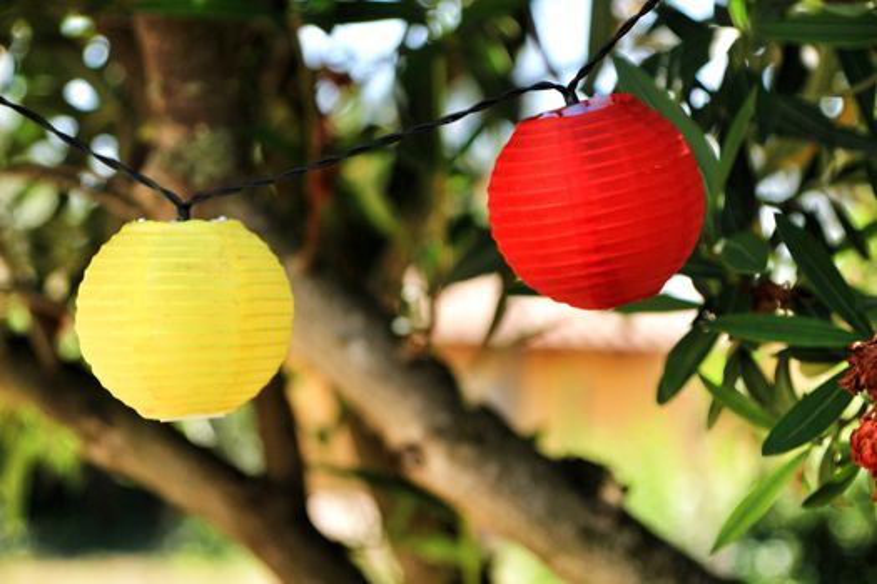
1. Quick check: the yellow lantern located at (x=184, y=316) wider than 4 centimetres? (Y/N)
Y
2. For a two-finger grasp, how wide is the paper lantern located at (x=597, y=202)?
~7.6 centimetres
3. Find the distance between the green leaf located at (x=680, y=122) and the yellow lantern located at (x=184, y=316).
~22.1 centimetres
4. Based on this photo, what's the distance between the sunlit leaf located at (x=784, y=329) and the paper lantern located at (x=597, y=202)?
~12.1 centimetres
